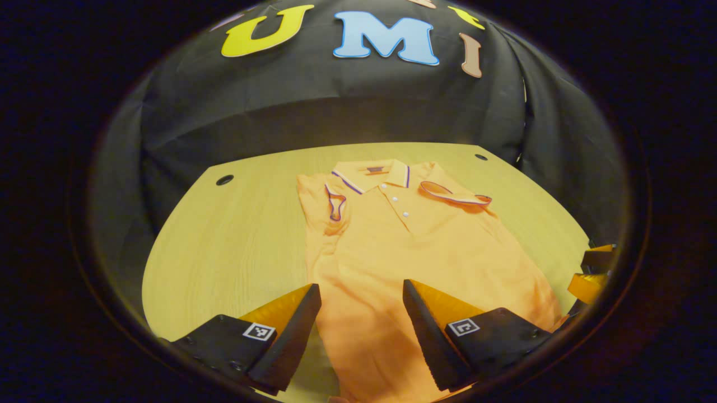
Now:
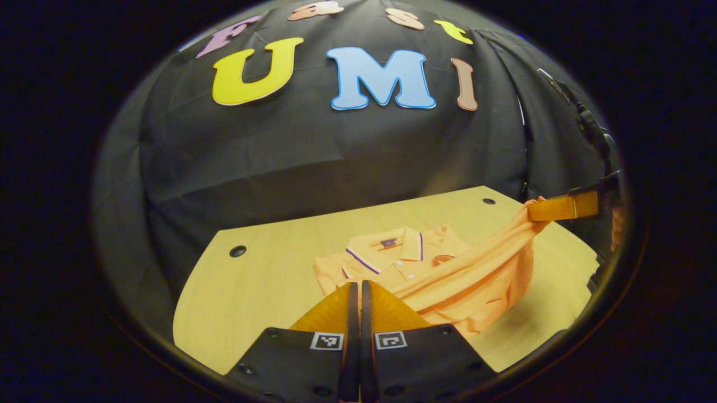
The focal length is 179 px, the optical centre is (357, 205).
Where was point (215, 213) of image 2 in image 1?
[208, 152]
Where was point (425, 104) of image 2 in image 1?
[429, 61]
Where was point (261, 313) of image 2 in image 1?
[236, 232]
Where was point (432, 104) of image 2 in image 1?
[436, 62]
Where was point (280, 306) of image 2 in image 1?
[257, 223]
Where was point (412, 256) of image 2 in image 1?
[397, 181]
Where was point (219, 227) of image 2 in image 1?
[210, 164]
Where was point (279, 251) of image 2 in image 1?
[265, 177]
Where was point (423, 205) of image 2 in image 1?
[415, 149]
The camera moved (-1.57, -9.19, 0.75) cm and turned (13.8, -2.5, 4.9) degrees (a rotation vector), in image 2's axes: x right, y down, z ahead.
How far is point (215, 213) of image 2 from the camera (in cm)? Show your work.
Same point in image 1: (208, 152)
Lens distortion: too large to triangulate
Depth by eye ≈ 54.1 cm
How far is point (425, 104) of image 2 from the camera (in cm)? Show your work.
Same point in image 1: (429, 61)
Lens distortion: too large to triangulate
Depth by eye ≈ 52.2 cm
